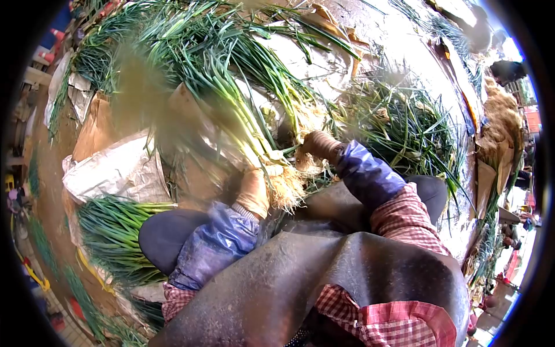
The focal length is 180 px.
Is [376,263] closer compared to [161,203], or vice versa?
[376,263]

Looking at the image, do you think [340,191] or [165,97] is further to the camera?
[165,97]

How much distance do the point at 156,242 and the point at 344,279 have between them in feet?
1.15

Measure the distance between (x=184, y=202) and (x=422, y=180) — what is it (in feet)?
2.81

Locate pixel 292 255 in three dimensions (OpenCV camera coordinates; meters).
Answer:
(0.023, 0.116, 0.236)

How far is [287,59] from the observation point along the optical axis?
632mm

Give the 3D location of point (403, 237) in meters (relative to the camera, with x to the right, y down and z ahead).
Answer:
(0.193, 0.095, 0.206)

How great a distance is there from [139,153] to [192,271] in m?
0.60

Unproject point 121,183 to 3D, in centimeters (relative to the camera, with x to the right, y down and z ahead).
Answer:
(-71.0, 4.2, 58.5)

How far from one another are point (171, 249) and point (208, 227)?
0.10 metres

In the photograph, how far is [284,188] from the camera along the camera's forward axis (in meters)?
0.36

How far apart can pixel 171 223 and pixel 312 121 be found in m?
0.52

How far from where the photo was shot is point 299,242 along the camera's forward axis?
0.853 ft

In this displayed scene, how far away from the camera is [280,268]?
0.692 feet

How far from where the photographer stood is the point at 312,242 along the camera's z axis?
0.27m

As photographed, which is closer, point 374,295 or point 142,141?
point 374,295

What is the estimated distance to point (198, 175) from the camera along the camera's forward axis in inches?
26.82

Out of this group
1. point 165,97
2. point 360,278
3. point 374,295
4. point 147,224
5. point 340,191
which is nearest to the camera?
point 374,295

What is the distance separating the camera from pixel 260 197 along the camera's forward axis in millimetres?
341

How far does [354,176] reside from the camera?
38.4 centimetres

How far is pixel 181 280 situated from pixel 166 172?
538 millimetres

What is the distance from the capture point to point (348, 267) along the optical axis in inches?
6.69

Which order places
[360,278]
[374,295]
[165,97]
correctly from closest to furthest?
[374,295] < [360,278] < [165,97]
